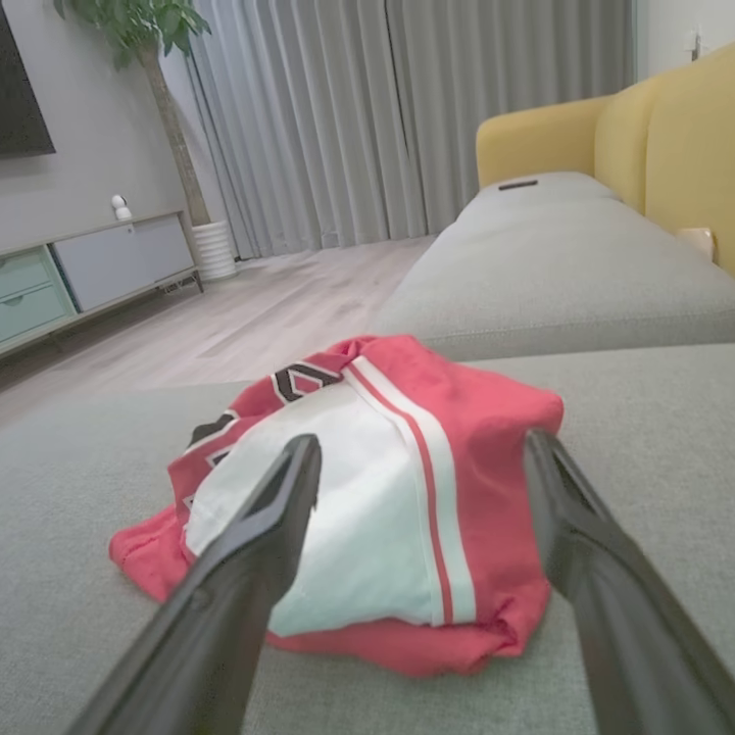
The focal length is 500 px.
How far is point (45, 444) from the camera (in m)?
0.464
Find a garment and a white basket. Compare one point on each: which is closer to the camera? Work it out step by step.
Garment: pixel (417, 595), depth ≈ 18.8 cm
White basket: pixel (216, 266), depth ≈ 341.1 cm
Depths: 18.8 < 341.1
Answer: garment
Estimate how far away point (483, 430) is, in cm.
21.5
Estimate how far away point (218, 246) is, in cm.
336.6
